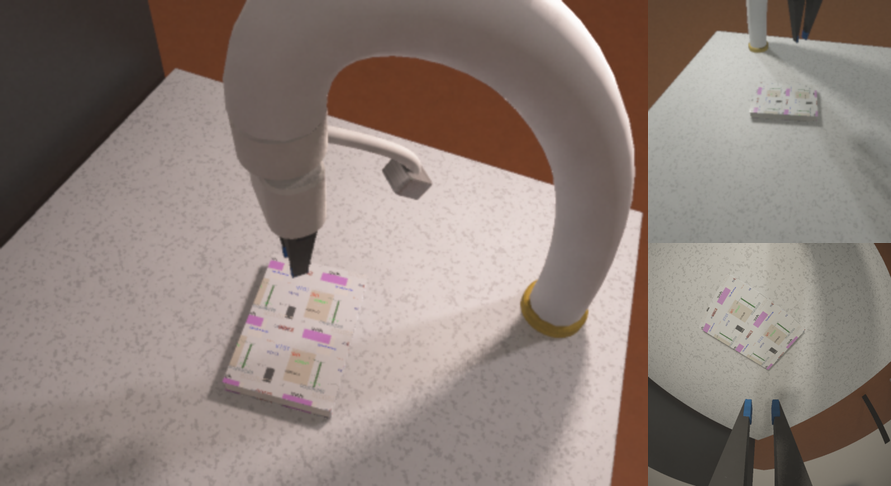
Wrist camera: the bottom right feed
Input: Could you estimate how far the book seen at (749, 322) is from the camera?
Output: It's 270 millimetres away.
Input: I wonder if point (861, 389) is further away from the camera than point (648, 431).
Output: yep
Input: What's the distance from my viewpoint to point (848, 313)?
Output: Around 281 millimetres.
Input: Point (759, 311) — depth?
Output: Around 257 millimetres.
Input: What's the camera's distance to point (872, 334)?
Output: It's about 313 millimetres away.
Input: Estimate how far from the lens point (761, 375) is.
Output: 389 millimetres from the camera.
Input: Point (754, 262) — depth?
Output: 217 millimetres from the camera.
